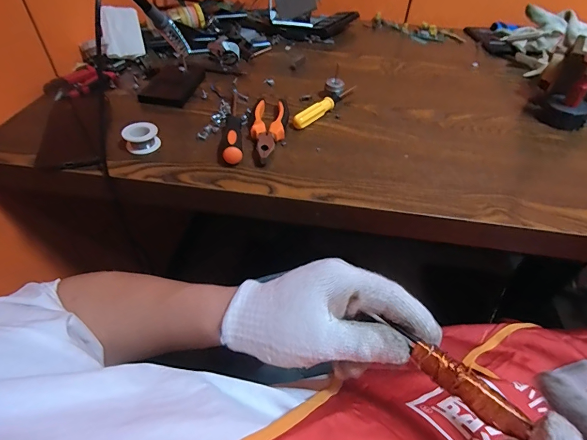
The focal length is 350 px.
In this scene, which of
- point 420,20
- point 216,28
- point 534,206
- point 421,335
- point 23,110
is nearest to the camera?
point 421,335

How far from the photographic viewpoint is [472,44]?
2.526 feet

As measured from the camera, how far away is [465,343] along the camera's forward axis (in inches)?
17.58

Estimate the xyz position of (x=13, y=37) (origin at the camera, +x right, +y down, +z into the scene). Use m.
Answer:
(-0.332, -0.217, 0.418)

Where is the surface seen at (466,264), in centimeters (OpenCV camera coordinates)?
(57.0, 14.6, 116.4)

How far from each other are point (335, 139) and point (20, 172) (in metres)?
0.418

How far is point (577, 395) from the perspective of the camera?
0.703 feet

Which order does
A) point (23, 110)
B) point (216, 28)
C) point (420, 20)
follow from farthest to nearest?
point (420, 20)
point (216, 28)
point (23, 110)

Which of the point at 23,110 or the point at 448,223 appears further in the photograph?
the point at 23,110

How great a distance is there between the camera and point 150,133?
1.515 ft

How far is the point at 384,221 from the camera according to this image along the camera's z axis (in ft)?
1.402

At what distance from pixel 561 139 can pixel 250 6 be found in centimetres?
72.6

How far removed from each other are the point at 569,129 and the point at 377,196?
359 mm

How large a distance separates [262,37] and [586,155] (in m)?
0.611

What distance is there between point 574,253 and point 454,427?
0.276 metres

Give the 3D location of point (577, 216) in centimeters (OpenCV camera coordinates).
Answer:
(32.5, -0.4, 40.5)

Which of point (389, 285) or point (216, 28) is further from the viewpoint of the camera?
point (216, 28)

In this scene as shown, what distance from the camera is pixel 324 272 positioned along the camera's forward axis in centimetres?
26.4

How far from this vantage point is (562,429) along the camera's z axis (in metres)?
0.188

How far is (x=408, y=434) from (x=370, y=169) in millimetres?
300

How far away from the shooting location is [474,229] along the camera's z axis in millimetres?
420

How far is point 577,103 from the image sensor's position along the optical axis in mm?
528

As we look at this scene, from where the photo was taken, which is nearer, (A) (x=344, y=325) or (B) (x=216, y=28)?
(A) (x=344, y=325)
